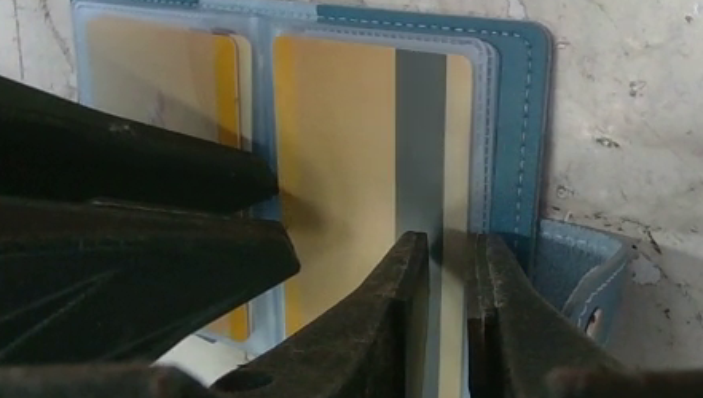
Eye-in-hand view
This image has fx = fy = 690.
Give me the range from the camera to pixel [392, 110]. Roughly 0.154 m
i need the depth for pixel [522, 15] Roughly 0.134 m
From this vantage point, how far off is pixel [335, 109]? Roughly 0.164 m
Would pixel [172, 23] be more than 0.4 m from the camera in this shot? No
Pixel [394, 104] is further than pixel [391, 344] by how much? Roughly 0.061 m
